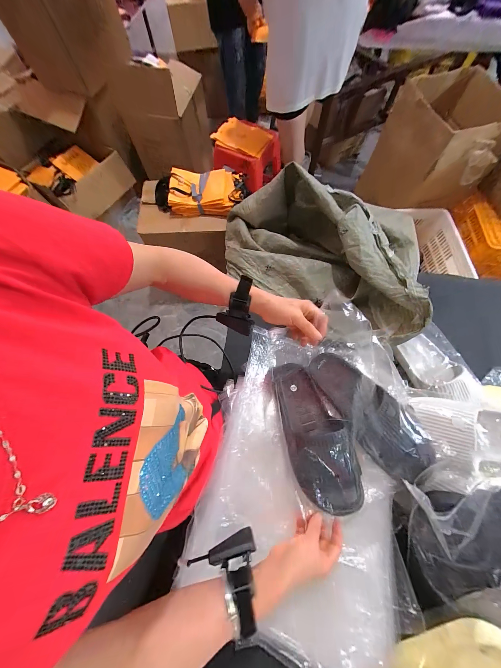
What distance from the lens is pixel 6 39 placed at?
146.8cm

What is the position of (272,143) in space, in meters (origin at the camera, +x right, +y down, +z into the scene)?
(0.110, -0.969, 1.156)

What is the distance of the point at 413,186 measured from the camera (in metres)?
1.115

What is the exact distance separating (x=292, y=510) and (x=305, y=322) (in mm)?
341

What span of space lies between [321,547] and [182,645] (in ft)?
0.700

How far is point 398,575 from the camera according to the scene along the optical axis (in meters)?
0.369

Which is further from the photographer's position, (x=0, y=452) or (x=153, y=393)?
(x=153, y=393)

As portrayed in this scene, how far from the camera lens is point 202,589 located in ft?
0.962

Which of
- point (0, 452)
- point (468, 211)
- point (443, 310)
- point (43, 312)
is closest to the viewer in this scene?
point (0, 452)

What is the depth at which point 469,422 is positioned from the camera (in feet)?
1.267

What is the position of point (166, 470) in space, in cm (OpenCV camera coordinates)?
(-7.7, 12.4, 20.7)

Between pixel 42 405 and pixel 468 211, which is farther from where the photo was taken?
pixel 468 211

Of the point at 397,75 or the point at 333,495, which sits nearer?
the point at 333,495

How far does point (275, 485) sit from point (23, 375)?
1.408 ft

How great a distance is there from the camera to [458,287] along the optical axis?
63.8cm

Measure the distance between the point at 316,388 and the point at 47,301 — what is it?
453 millimetres

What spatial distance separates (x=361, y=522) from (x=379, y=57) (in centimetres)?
200.5

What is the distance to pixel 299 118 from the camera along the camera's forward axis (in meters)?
0.966

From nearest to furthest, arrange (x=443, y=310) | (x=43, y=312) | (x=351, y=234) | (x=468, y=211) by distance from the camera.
(x=43, y=312) < (x=351, y=234) < (x=443, y=310) < (x=468, y=211)

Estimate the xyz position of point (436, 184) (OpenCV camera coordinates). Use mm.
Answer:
(875, -704, 1067)

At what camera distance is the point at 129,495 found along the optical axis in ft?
0.578

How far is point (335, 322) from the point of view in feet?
1.932

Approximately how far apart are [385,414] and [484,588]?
0.774 feet
